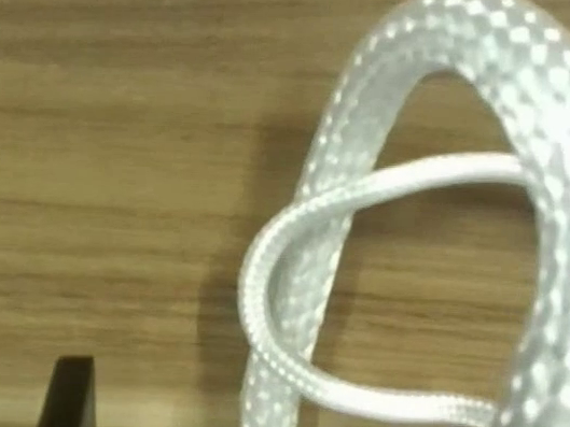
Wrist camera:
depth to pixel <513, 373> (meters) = 0.12
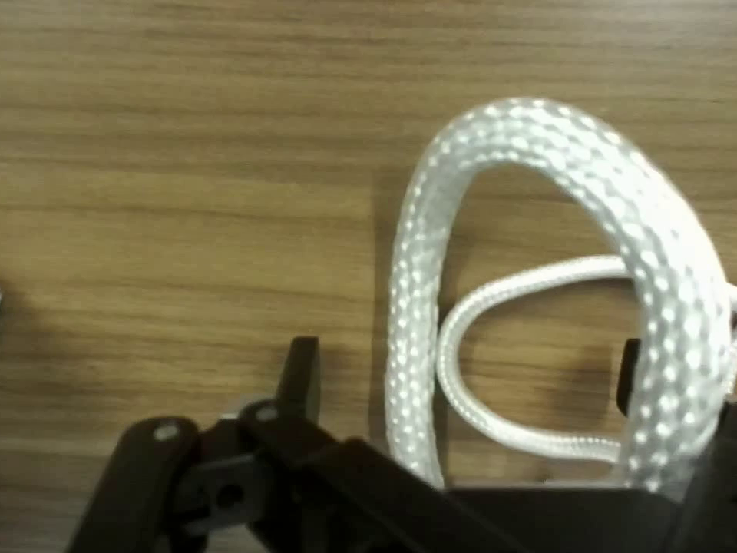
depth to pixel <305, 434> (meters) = 0.11
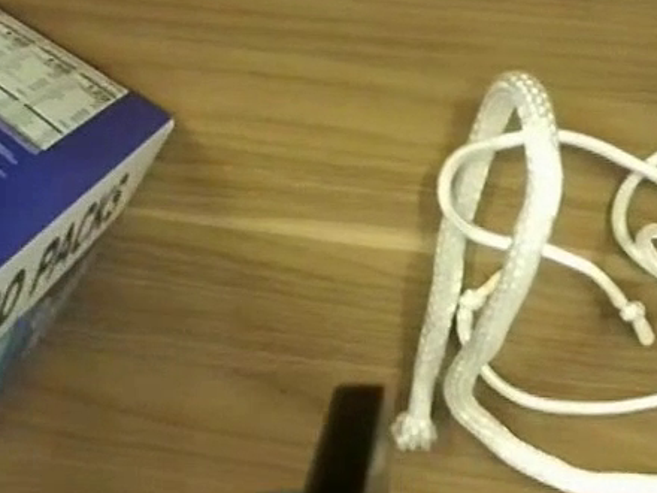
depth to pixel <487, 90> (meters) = 0.49
